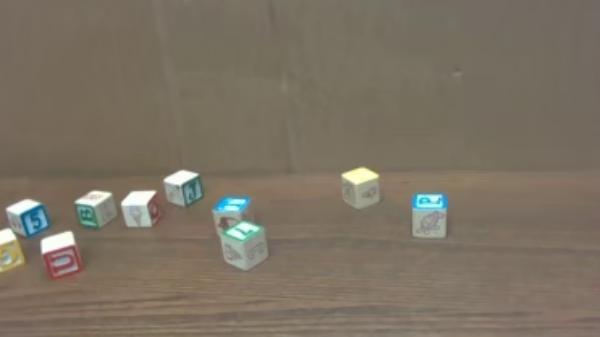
Give me the depth of the point at column 518, row 162.
The depth of the point at column 518, row 162 is 593 millimetres.
How far from the camera would you say the point at column 442, row 204 is?
The camera is separated from the point at column 442, row 204 by 470 millimetres.
Of the point at column 219, row 331 and the point at column 592, row 91, which has the smaller depth?
Measured from the camera, the closer of the point at column 219, row 331 and the point at column 592, row 91 is the point at column 219, row 331.
How far off is the point at column 586, row 177 from whoever took this picture?
The point at column 586, row 177 sits 561 millimetres from the camera.
In this picture, how far from the camera is the point at column 414, row 98?
The distance between the lens and the point at column 414, row 98 is 590 millimetres.
